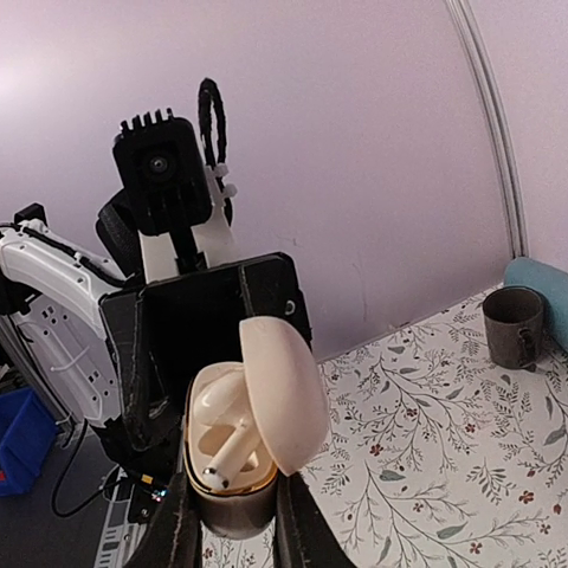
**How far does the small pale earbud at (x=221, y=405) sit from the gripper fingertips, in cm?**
About 2.4 cm straight-line.

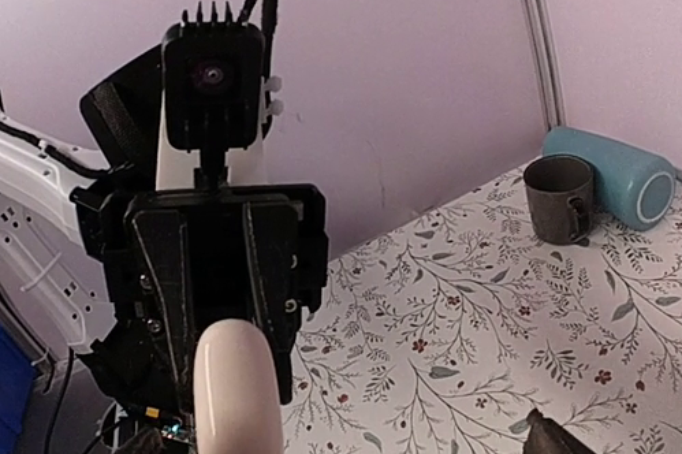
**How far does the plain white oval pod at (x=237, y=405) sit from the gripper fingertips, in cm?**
About 3.0 cm straight-line.

